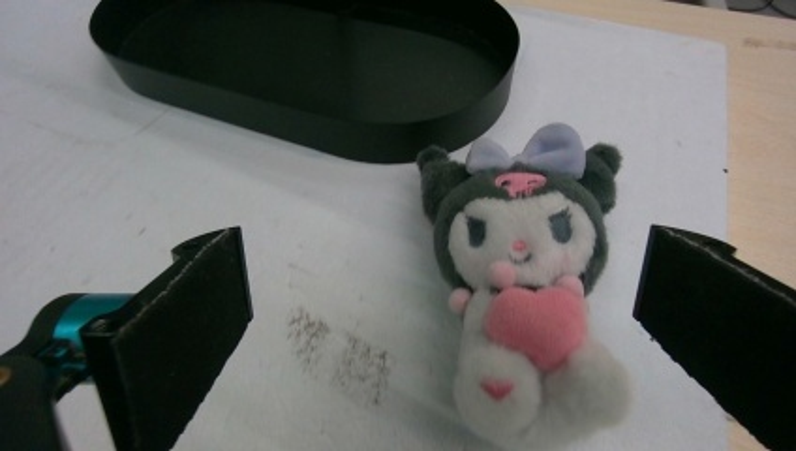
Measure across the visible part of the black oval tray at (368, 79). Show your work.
Physical size ≈ 24.3 cm
Opposite edges: (124, 81), (509, 81)
Apparent size = 509 - 124 = 385 px
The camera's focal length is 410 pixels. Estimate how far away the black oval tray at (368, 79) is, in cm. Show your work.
Depth = focal length · physical size / apparent size = 410 · 24.3 / 385 = 25.9 cm
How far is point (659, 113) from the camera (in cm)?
24.2
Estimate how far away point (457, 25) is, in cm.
29.6
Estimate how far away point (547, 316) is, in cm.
11.9
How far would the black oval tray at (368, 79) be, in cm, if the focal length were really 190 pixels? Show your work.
Depth = focal length · physical size / apparent size = 190 · 24.3 / 385 = 12.0 cm
